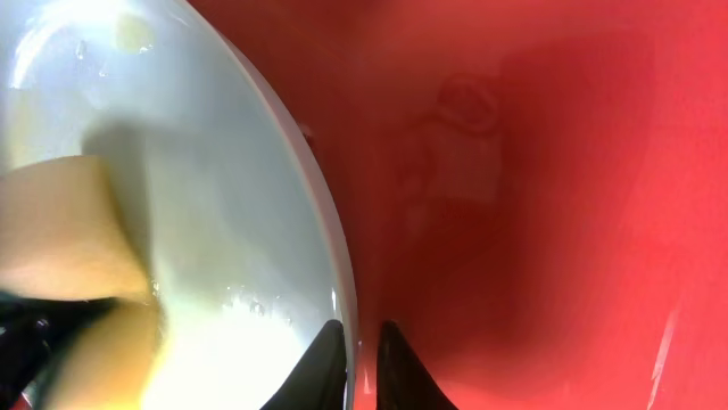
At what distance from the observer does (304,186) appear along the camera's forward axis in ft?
0.313

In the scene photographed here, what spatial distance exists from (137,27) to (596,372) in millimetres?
149

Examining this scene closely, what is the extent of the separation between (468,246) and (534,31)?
46 millimetres

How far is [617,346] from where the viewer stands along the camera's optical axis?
0.253 ft

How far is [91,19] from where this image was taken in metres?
0.115

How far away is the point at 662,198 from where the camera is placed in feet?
0.224

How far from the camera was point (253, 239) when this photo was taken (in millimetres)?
106

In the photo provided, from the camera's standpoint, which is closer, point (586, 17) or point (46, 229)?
point (586, 17)

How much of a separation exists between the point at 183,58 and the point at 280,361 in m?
0.093

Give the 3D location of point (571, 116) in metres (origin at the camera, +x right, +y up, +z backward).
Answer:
(0.041, 0.017, -0.071)

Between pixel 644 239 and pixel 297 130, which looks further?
pixel 297 130

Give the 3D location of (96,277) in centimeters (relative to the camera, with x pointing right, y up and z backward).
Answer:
(-8.7, -2.4, -12.1)

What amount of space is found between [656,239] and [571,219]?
1.5 centimetres

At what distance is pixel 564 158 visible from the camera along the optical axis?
2.90 inches

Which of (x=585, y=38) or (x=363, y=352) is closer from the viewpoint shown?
(x=585, y=38)

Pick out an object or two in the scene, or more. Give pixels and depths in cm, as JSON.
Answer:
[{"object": "sponge", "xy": [57, 228], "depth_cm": 11.3}, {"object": "tray", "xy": [523, 171], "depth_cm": 7.7}]

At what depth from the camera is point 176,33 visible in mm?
101

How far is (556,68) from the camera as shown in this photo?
0.071 meters
